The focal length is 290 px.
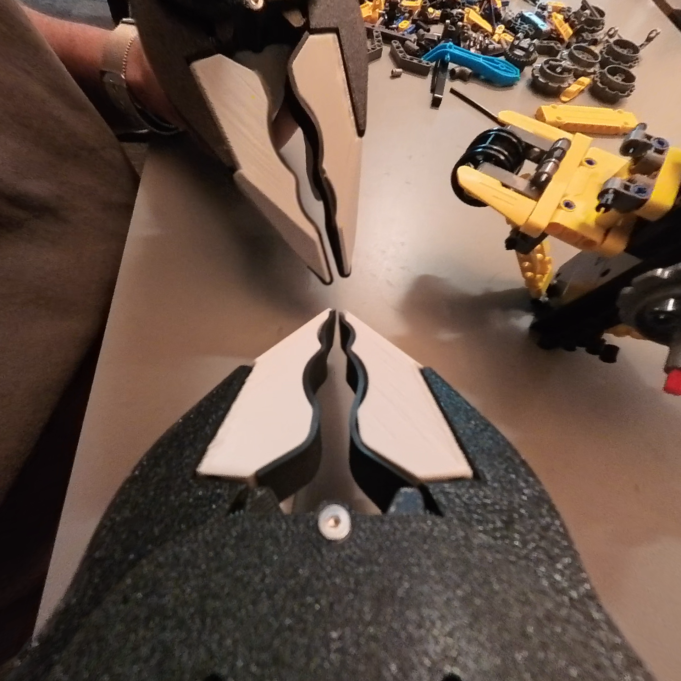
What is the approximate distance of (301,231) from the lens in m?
0.137

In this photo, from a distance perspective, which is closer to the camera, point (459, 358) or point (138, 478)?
point (138, 478)

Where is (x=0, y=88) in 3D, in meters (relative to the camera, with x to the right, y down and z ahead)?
(-0.169, -0.125, 0.142)

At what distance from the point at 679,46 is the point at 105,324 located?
2.147 feet

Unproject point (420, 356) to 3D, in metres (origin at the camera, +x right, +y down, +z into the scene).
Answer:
(0.049, 0.010, 0.175)

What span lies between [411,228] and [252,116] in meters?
0.128

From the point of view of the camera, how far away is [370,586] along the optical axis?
4.4 centimetres

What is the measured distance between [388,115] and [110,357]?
28.8cm

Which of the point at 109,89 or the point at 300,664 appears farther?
the point at 109,89

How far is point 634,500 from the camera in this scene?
0.153 metres

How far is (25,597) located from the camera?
0.148 metres

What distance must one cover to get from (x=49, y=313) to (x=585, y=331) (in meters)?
0.281

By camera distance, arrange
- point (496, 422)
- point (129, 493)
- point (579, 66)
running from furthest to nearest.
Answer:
1. point (579, 66)
2. point (496, 422)
3. point (129, 493)

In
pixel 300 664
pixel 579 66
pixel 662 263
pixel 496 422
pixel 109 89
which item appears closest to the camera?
pixel 300 664

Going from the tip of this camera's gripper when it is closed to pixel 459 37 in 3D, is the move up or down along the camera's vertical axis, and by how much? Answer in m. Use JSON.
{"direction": "up", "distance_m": 0.300}

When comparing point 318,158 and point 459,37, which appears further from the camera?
point 459,37

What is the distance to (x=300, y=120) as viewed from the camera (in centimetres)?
13.7

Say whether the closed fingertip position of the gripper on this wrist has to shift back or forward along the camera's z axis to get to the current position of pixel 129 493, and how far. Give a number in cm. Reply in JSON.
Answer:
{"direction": "back", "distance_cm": 9.2}

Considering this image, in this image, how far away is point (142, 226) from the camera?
0.639ft

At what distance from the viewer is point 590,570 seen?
140mm

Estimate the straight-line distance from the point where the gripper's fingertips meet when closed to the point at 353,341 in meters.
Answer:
0.043

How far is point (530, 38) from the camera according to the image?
1.024 feet

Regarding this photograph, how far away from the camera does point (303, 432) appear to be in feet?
0.240

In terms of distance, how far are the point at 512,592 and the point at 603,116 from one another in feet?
1.282

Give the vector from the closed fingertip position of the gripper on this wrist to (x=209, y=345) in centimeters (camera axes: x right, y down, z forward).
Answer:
(-7.7, 1.7, 1.6)

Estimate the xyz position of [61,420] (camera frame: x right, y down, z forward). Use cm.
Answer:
(-14.4, 4.1, 14.7)

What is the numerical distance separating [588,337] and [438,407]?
0.437 ft
